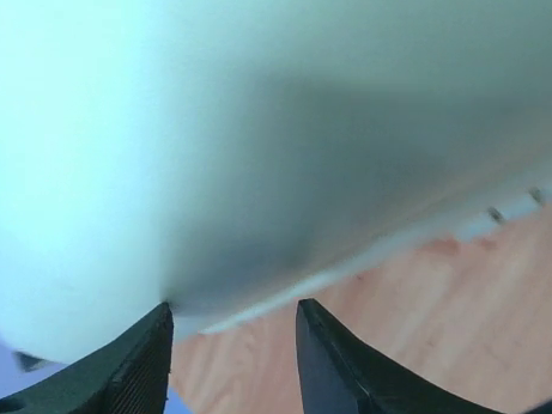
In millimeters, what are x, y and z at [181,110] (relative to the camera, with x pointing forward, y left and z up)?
(114, 21, 21)

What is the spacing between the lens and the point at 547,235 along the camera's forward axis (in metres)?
0.27

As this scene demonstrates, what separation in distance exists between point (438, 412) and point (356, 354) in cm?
2.9

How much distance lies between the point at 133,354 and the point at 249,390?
1.254 ft

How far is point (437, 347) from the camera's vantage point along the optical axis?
12.86 inches

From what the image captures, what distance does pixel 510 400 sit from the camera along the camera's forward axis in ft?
0.99

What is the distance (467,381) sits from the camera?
31.7 centimetres

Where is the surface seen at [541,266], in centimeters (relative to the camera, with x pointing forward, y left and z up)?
(27.8, -13.8, -3.1)

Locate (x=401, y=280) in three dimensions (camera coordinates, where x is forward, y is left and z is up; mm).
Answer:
(333, -79, -47)

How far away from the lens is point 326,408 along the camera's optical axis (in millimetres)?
97

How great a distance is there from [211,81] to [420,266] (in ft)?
0.80

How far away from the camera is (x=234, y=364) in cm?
46.2

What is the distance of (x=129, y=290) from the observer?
0.14 m

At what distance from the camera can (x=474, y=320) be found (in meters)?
0.31

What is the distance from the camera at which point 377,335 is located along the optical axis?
0.35 m
